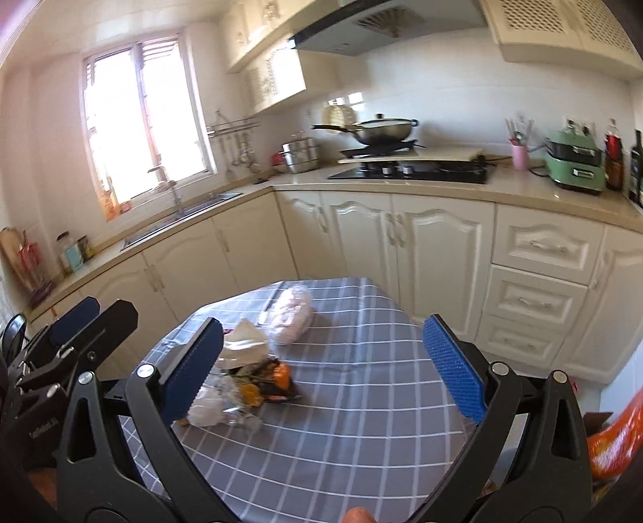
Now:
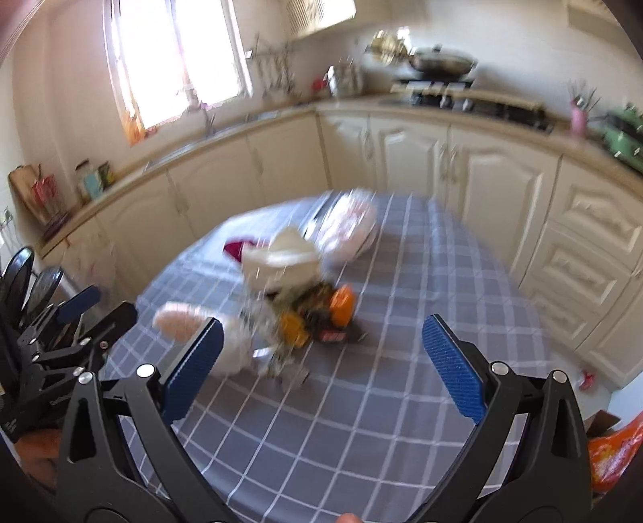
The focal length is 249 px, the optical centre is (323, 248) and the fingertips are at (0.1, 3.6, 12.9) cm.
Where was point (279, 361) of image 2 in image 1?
[243, 416]
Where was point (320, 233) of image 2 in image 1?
[268, 323]
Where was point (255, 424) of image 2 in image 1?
[230, 457]
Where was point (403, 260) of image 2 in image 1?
[333, 339]
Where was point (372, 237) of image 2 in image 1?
[308, 324]
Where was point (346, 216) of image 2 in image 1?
[286, 309]
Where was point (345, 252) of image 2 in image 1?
[287, 337]
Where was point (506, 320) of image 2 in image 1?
[414, 377]
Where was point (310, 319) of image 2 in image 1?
[261, 386]
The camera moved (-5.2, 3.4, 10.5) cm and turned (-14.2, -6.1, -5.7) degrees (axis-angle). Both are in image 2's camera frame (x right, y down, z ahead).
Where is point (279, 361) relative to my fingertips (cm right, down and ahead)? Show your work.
Same point in image 1: (243, 416)
Lens distortion: too large to triangulate
Estimated depth ≈ 21.0 cm
Right of the camera ≈ -4.0 cm
Down from the camera ≈ 10.4 cm
From the fingertips = (right, down, depth) - fingertips = (-4.0, 10.4, 21.0) - (0.1, 3.6, 12.9) = (-4.1, 6.8, 8.1) cm
Between the fingers? no
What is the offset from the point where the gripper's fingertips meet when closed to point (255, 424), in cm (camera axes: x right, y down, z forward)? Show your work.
Same point in image 1: (230, 457)
Lens distortion: too large to triangulate
Estimated depth ≈ 17.1 cm
Right of the camera ≈ -5.9 cm
Down from the camera ≈ 15.3 cm
From the fingertips = (right, down, depth) - fingertips = (-5.9, 15.3, 17.1) - (0.1, 3.6, 12.9) = (-6.0, 11.7, 4.2) cm
Between the fingers? no
